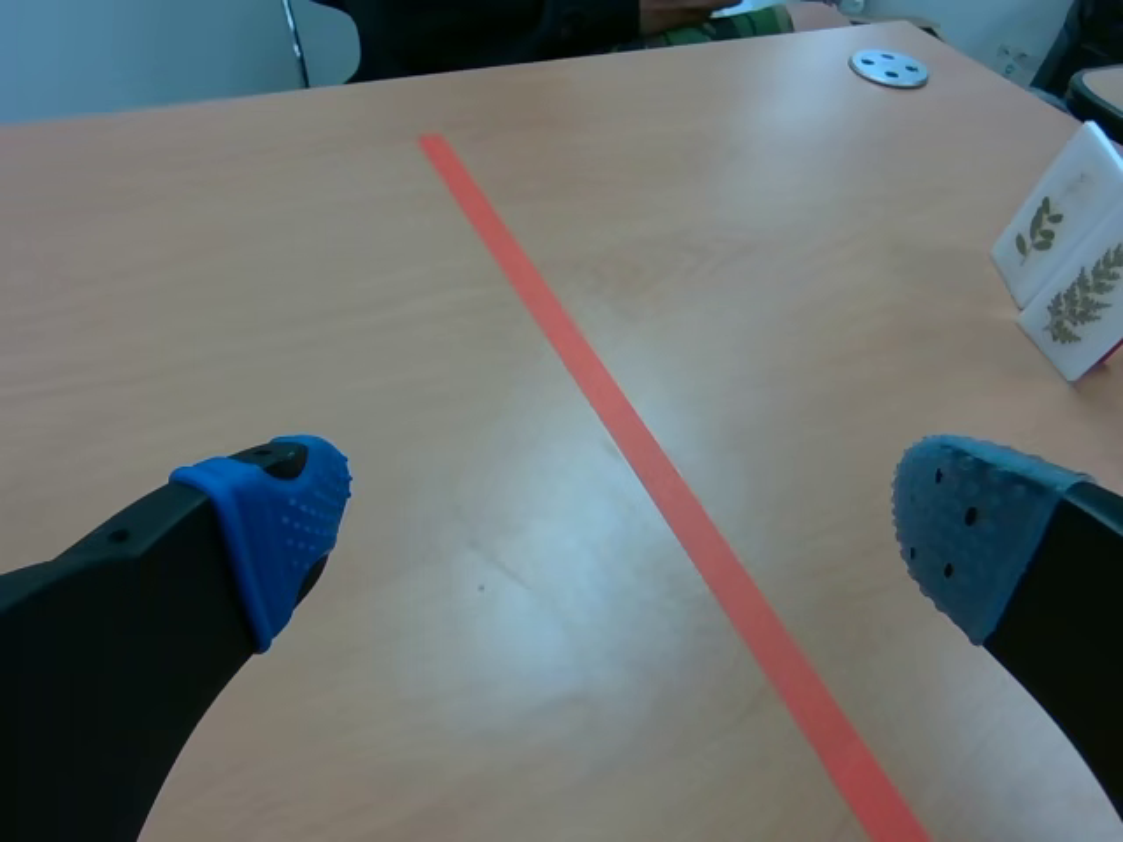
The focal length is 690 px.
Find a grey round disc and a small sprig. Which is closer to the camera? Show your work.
Grey round disc: pixel (886, 65), depth ≈ 59.4 cm
Small sprig: pixel (1048, 225), depth ≈ 40.5 cm
Depths: 40.5 < 59.4
Answer: small sprig
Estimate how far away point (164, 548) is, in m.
0.075
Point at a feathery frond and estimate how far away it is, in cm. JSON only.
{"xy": [1085, 304], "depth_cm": 37.6}
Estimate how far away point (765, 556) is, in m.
0.301
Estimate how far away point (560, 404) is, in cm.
34.1
